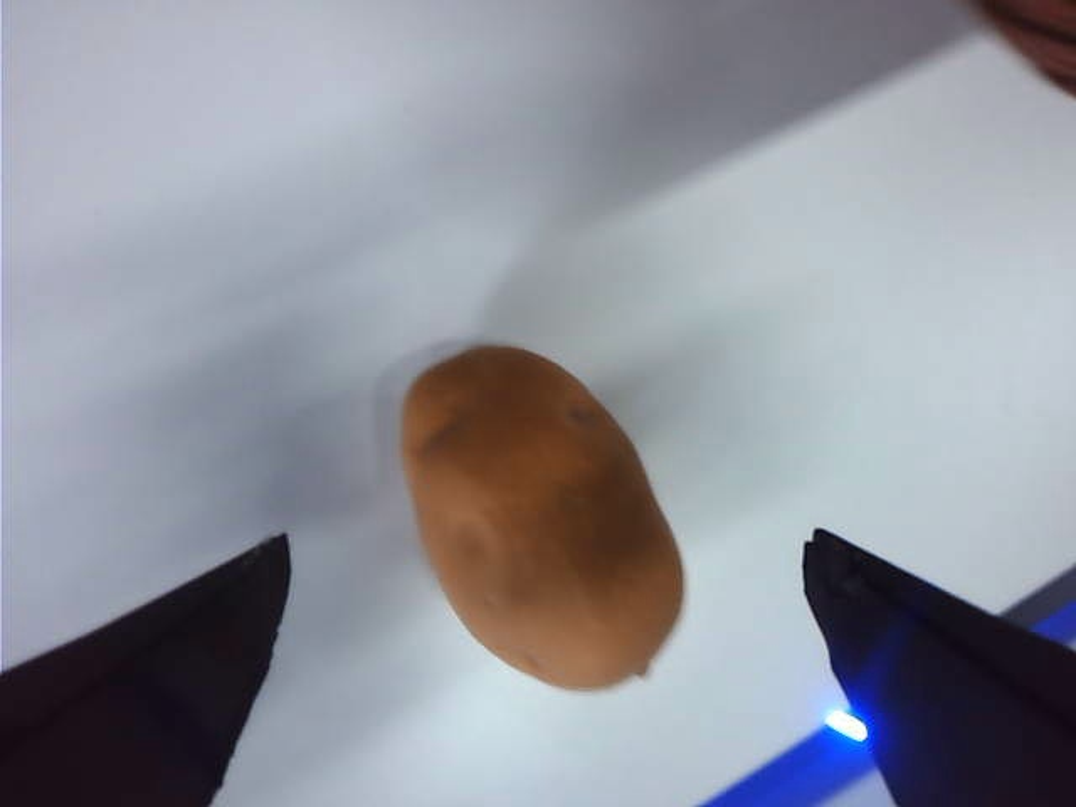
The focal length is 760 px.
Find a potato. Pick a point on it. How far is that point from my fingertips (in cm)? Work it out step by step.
Where the fingertips would meet: at (550, 558), depth ~ 13.3 cm
Potato: at (540, 515), depth ~ 16.5 cm
Forward = object depth - fingertip depth = 16.5 - 13.3 = 3.2 cm
Right of the fingertips ~ -0.2 cm
Down from the fingertips ~ -0.3 cm
Distance = sqrt(forward**2 + right**2 + down**2) = sqrt(3.2**2 + (-0.2)**2 + (-0.3)**2) = 3.2 cm
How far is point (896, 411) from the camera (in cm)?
25.0
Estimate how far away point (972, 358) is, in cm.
25.6
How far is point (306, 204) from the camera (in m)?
0.238
